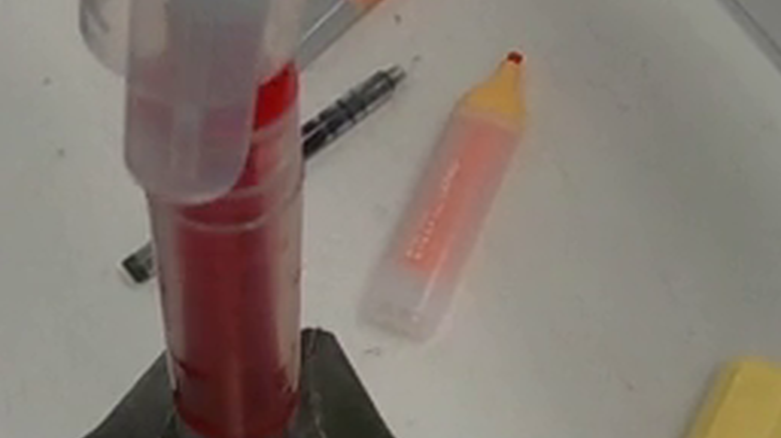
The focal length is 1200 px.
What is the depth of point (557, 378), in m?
0.353
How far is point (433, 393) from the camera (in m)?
0.360
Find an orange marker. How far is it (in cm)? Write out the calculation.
Location: (436, 208)
Opposite edges: (421, 177), (490, 210)
Size in the image = √((490 - 421)² + (210 - 177)²) = 76 px
Physical size ≈ 2.4 cm
Depth = focal length · physical size / size in the image = 1200 · 2.4 / 76 = 37.9 cm
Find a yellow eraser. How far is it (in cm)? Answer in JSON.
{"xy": [739, 433], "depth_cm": 31.8}
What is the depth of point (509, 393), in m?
0.354
